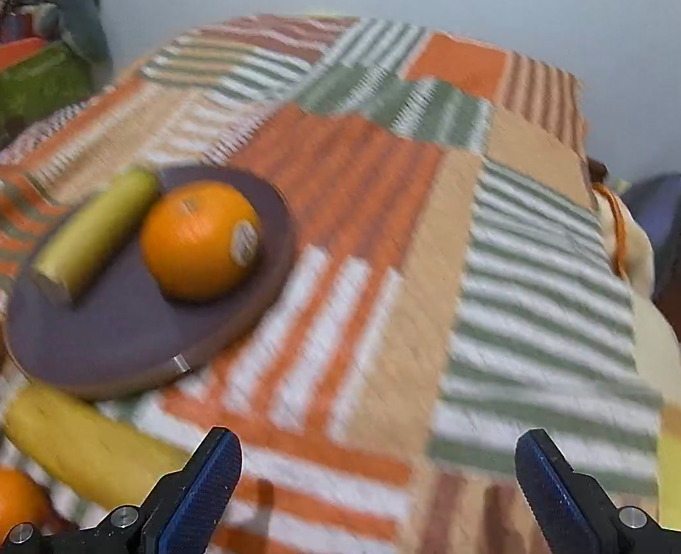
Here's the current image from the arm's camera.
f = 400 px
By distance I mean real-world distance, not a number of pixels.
the spot at [498, 396] ↔ the spot at [375, 1] distance: 122.0 cm
the spot at [271, 409]/the spot at [620, 347] farther from lens: The spot at [620, 347]
the spot at [498, 396] depth estimate: 16.8 cm
depth to the spot at [572, 198]: 33.5 cm
distance camera to the spot at [315, 360]: 18.0 cm
the spot at [83, 197] observed depth: 30.0 cm
